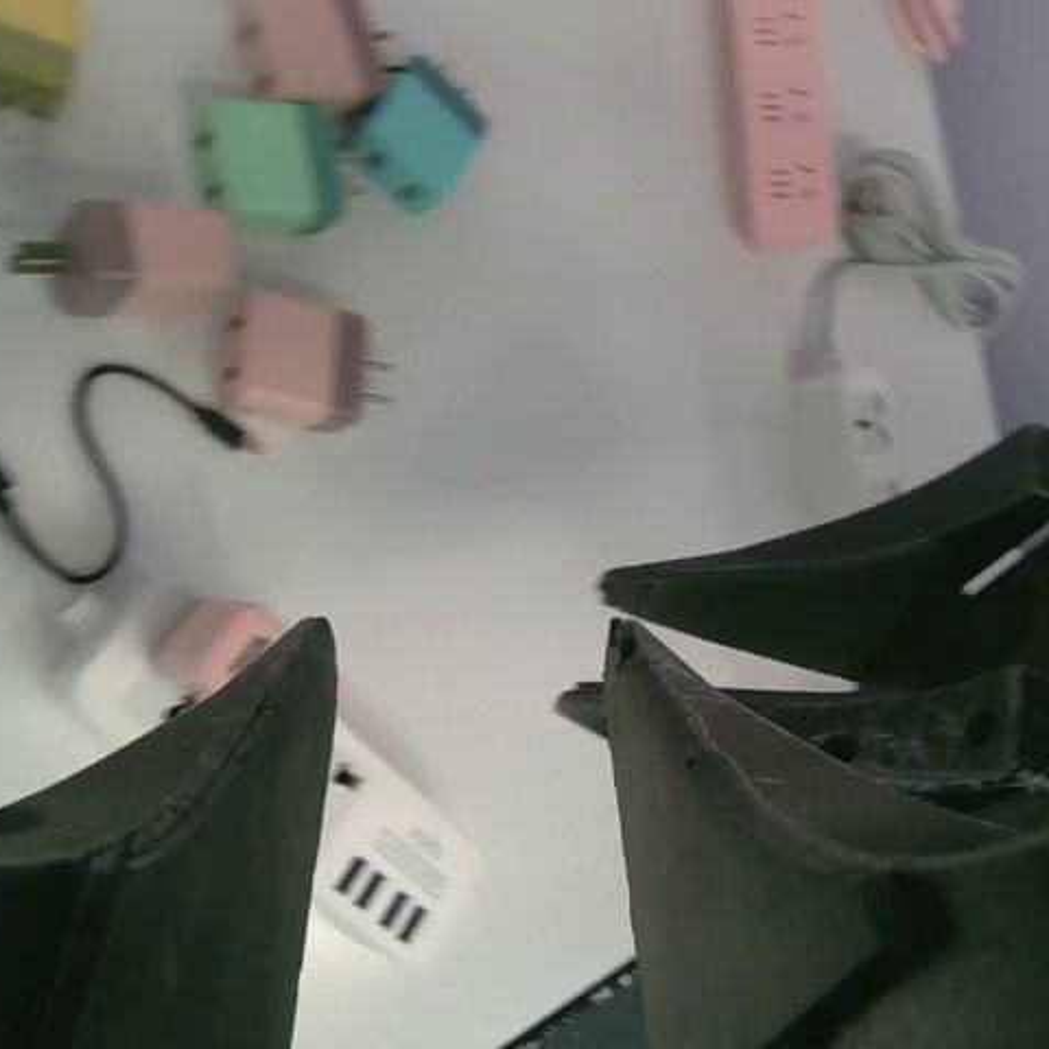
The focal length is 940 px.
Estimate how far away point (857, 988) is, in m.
0.056
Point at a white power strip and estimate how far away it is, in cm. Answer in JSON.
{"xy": [401, 864], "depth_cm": 32.1}
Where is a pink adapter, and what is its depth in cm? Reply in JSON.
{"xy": [136, 261], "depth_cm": 27.4}
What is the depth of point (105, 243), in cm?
27.3
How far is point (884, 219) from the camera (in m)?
0.567
